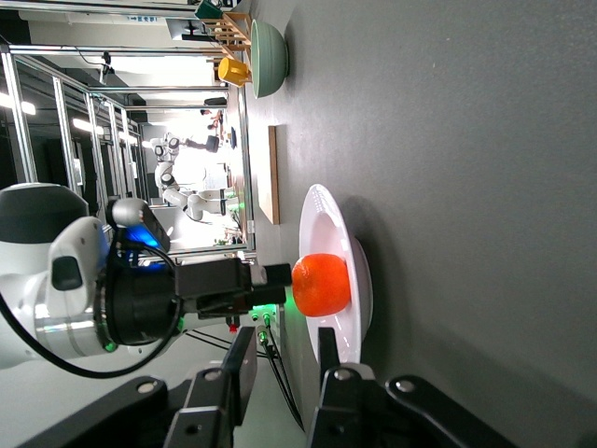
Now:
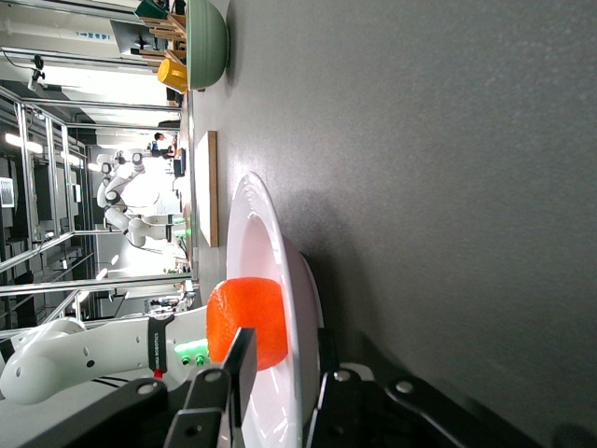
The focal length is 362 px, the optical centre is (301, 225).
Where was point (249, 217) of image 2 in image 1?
[318, 212]
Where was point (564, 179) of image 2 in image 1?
[472, 220]
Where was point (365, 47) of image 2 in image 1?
[394, 122]
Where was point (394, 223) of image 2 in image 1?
[410, 227]
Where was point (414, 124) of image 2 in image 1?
[419, 177]
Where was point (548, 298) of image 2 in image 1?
[467, 268]
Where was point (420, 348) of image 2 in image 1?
[422, 294]
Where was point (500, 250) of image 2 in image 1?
[453, 247]
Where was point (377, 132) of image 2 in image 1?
[401, 174]
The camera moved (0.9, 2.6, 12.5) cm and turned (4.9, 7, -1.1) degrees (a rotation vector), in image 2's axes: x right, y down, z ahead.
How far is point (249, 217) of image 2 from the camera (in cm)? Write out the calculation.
Match in image 1: (318, 212)
Lens distortion: small
With the camera's turn undone = (318, 212) rotated by (-4.9, -7, 1.1) degrees = (274, 243)
Disparity in y = 243 - 217 = 26 px
Pixels from centre = 243 - 225 = 18 px
Depth = (focal length · move down - pixels from centre · move ahead) / disparity = (362 · 2.6 - 18 · 12.5) / 26 = (941.2 - 225) / 26 = 716.2 / 26 = 27.5 cm
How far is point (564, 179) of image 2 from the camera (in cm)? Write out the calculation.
Match in image 1: (472, 220)
Lens distortion: small
With the camera's turn undone = (472, 220) rotated by (-4.9, -7, 1.1) degrees = (421, 253)
Disparity in x = 421 - 564 = -143 px
Pixels from centre = 421 - 301 = 120 px
Depth = (focal length · move right - pixels from centre · move ahead) / disparity = (362 · 0.9 - 120 · 12.5) / (-143) = (325.8 - 1500) / (-143) = -1174.2 / (-143) = 8.2 cm
